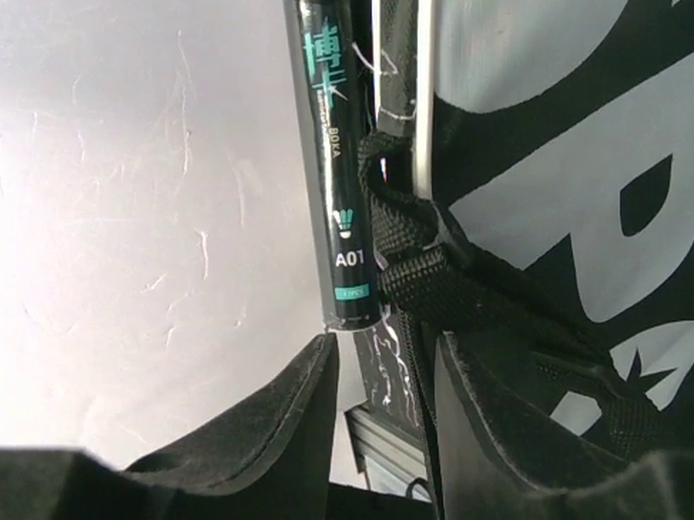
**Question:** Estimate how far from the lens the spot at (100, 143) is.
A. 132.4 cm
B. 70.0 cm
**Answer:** B

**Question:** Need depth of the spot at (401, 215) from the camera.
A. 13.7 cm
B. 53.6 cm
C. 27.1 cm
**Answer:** A

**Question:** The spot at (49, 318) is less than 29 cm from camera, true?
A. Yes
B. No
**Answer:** B

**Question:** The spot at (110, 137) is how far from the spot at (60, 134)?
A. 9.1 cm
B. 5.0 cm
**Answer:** B

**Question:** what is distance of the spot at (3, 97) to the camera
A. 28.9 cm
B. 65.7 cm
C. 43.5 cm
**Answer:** B

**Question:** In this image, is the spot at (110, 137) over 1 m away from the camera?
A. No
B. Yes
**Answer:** A

